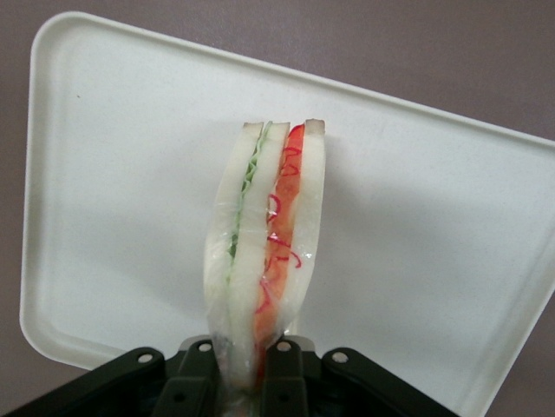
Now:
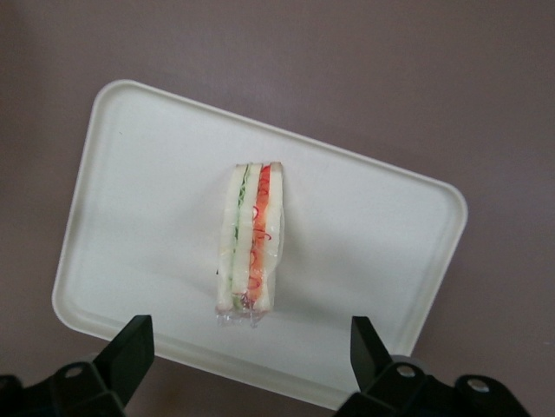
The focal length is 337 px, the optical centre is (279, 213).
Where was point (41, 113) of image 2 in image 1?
out of view
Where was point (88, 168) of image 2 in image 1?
[41, 151]
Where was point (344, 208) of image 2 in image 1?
[409, 191]
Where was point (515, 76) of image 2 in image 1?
out of view
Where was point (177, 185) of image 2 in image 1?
[165, 168]
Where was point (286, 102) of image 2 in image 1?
[319, 30]
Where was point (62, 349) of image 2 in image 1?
[44, 380]
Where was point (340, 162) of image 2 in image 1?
[403, 121]
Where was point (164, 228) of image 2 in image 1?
[153, 228]
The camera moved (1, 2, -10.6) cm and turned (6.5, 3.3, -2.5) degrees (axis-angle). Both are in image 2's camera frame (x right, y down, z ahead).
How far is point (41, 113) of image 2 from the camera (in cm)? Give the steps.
Same point in image 1: out of view, so can't triangulate
Estimated depth ~ 33.7 cm
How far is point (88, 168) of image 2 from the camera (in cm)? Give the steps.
Same point in image 1: (41, 151)
Lens distortion: small
With the camera's turn undone = (41, 151) rotated by (-6.5, -3.3, 2.5) degrees = (17, 177)
Disparity in x = 17 - 88 = -71 px
Pixels from centre = 17 - 279 = -262 px
Depth = (focal length * move right - pixels from centre * move ahead) / disparity = (337 * 1 - (-262) * (-10.6)) / (-71) = (337 - 2777.2) / (-71) = -2440.2 / (-71) = 34.4 cm
